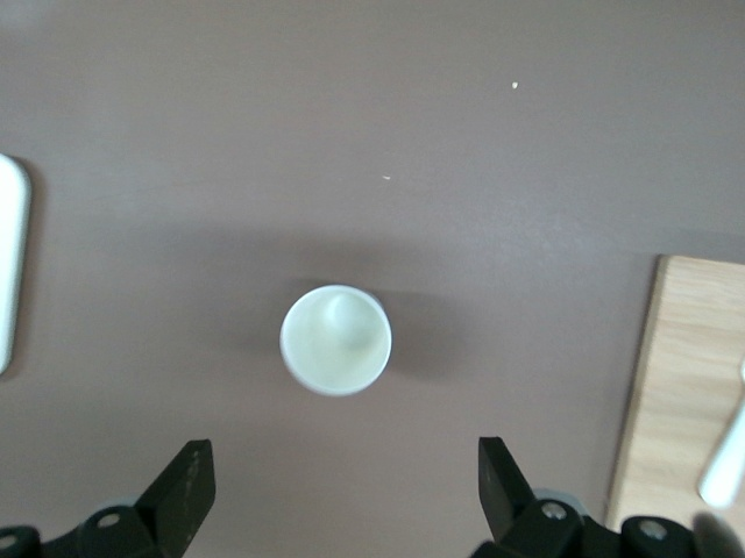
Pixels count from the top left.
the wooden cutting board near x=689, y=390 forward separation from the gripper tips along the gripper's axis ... 18.0 cm.
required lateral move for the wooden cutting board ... Right.
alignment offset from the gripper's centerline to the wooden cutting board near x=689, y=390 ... 26.0 cm right, then 4.8 cm down.
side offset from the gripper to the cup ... 2.2 cm left.
